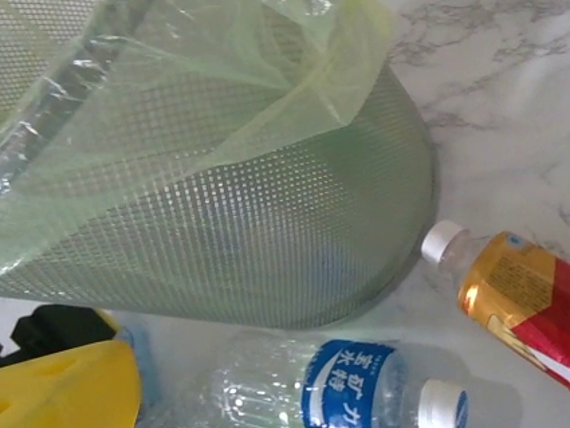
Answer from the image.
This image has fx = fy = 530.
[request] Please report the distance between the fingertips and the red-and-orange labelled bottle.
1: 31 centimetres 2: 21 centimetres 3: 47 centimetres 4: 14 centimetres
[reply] 2
